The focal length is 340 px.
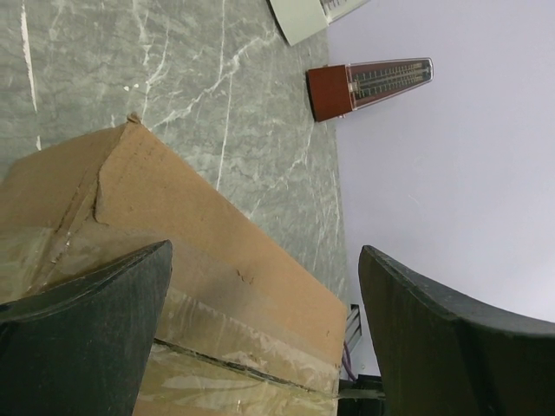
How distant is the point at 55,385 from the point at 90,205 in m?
0.067

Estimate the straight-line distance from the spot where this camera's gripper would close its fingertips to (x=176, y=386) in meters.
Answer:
0.076

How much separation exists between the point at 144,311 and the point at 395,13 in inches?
30.70

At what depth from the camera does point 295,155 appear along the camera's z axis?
533mm

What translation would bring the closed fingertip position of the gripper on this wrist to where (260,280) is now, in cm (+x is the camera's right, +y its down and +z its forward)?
(-0.4, 2.8, 7.2)

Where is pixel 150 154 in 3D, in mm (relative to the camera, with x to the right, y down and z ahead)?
(-55, -24, 147)

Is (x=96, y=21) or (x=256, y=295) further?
(x=96, y=21)

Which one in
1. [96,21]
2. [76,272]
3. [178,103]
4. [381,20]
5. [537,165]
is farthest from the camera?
[381,20]

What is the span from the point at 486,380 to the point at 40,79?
0.261 meters

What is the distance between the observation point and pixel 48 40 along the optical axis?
0.702 ft

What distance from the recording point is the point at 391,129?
0.713 metres

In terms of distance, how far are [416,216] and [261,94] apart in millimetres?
432

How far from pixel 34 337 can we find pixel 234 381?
14.9 cm

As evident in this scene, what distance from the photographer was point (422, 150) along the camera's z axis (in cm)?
68.7

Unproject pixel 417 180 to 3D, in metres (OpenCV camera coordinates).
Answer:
(0.290, -0.061, 0.696)

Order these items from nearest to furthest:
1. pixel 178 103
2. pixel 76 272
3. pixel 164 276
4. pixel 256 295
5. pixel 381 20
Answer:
1. pixel 76 272
2. pixel 164 276
3. pixel 256 295
4. pixel 178 103
5. pixel 381 20

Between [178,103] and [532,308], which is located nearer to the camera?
[178,103]

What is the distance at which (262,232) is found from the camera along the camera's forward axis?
8.96 inches

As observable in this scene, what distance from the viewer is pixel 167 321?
0.499ft

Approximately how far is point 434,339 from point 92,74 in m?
0.265

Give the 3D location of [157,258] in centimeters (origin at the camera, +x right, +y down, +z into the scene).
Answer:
(-4.7, 1.9, 13.3)

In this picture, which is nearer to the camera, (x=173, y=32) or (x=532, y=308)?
(x=173, y=32)

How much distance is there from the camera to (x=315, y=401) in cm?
27.7

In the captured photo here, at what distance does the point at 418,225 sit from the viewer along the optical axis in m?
0.702

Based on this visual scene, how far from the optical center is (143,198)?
0.143 metres

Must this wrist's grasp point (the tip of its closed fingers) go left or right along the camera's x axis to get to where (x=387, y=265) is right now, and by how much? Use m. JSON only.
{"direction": "right", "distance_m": 0.043}

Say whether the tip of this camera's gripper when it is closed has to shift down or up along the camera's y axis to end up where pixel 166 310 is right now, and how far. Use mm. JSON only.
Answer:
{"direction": "down", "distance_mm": 27}
